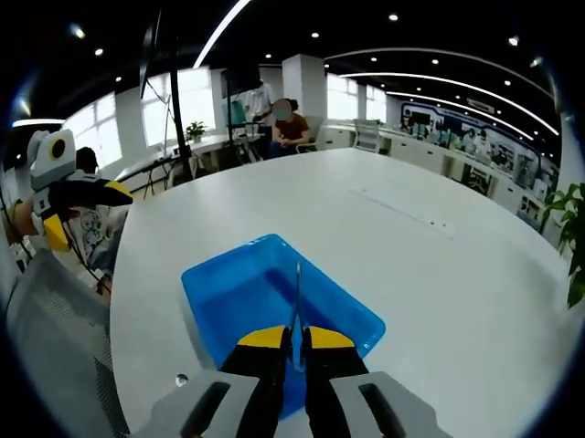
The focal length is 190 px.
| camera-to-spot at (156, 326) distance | 17 centimetres |
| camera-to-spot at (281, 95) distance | 387 centimetres |
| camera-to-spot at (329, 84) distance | 401 centimetres |
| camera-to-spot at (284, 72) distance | 314 centimetres |
